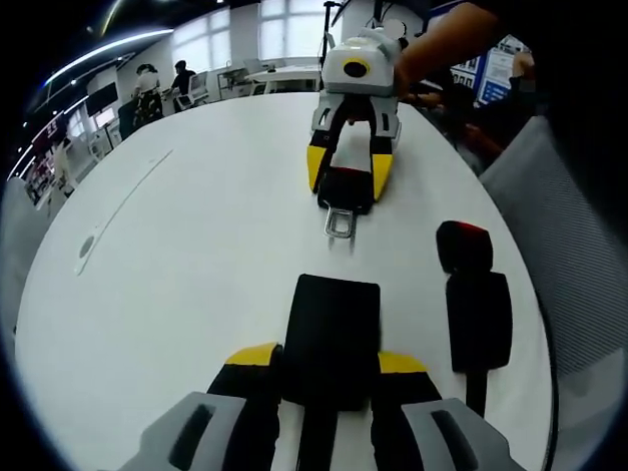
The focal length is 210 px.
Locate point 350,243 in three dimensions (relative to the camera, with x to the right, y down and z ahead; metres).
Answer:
(0.030, 0.006, 0.177)

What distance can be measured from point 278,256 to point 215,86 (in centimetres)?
421.9

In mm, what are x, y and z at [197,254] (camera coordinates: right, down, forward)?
(-106, 15, 172)

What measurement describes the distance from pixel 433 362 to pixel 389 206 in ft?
0.498

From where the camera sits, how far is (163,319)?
0.130m

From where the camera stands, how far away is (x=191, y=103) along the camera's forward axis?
2.449 meters

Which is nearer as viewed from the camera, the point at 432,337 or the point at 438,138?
the point at 432,337

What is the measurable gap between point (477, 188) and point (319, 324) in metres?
0.299

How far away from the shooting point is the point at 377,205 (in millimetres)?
207

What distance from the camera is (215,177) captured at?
0.253 meters

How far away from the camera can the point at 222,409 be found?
0.046 m

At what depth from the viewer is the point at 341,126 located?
0.229 metres

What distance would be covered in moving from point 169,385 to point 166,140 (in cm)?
54.5

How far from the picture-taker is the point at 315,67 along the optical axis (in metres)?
1.481

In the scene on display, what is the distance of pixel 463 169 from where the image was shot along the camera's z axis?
0.897ft

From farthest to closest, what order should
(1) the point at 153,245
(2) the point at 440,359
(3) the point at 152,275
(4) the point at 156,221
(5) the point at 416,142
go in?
(5) the point at 416,142
(4) the point at 156,221
(1) the point at 153,245
(3) the point at 152,275
(2) the point at 440,359

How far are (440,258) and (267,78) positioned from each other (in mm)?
1932

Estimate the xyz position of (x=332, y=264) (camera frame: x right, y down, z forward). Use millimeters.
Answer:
(14, 22, 163)

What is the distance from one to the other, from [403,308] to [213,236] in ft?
0.573

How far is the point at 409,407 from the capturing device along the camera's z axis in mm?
48

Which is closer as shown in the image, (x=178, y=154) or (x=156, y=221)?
(x=156, y=221)

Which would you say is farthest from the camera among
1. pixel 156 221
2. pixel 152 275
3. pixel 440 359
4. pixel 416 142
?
pixel 416 142

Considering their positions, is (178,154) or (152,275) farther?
(178,154)
